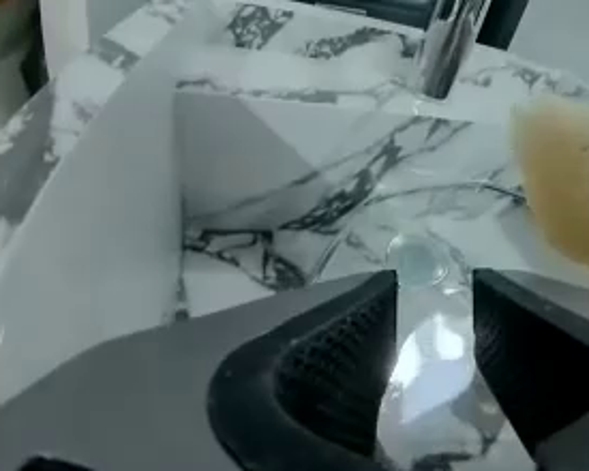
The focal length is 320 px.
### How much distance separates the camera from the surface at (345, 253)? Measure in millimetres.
298 mm.

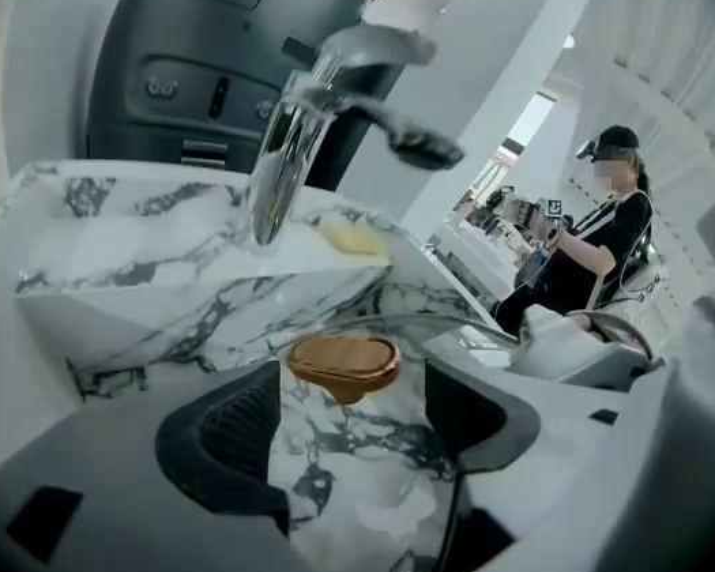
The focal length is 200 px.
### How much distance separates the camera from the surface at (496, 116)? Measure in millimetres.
315 mm.

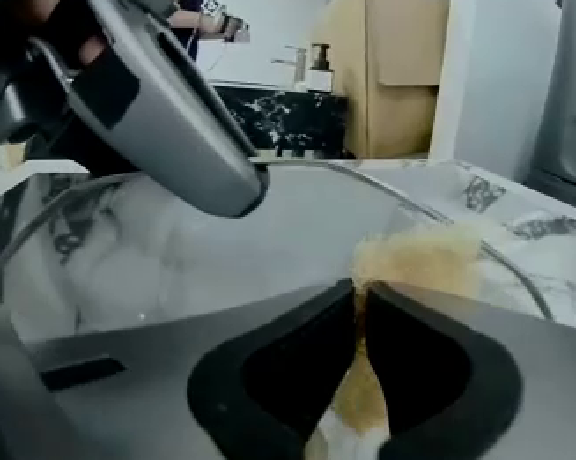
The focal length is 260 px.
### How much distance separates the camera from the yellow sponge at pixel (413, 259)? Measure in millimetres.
116 mm.

